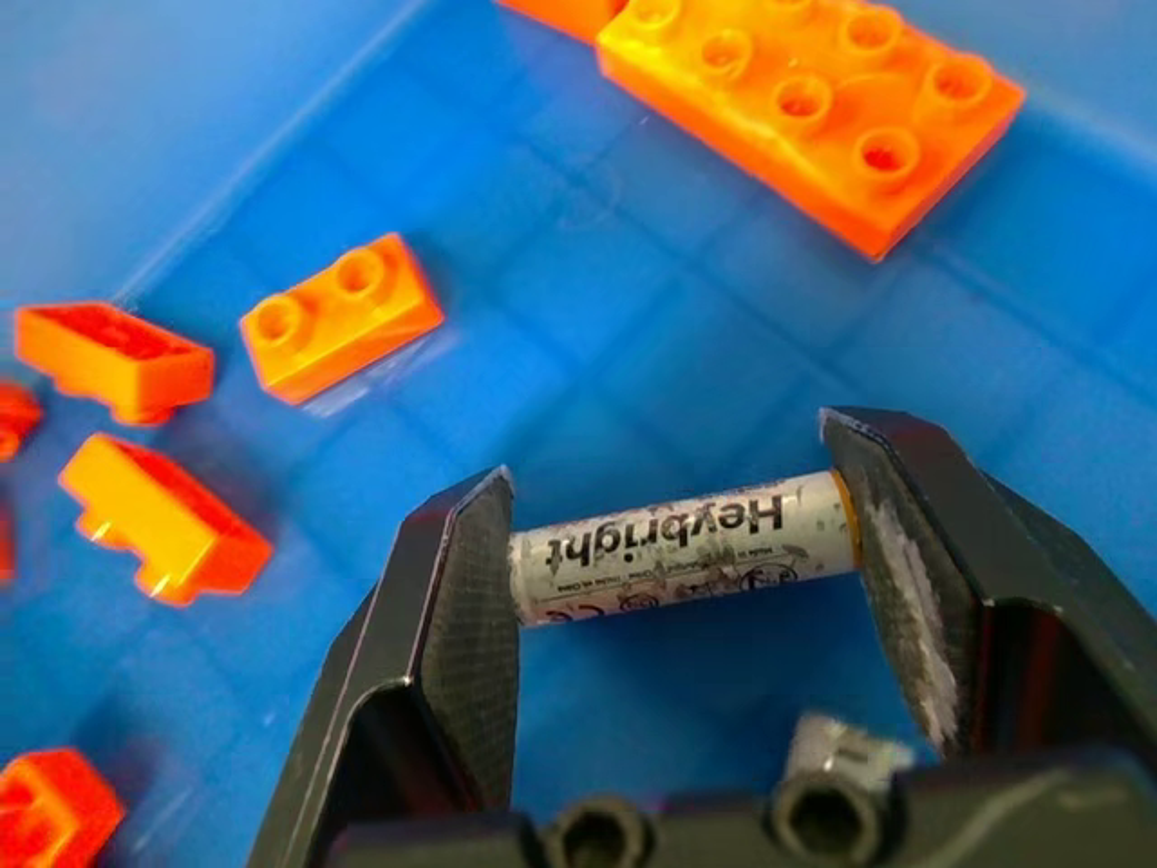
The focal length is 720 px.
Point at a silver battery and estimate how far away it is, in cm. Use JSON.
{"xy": [669, 541], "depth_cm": 9.6}
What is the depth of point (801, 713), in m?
0.096
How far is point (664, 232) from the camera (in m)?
0.124
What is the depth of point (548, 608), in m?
0.099
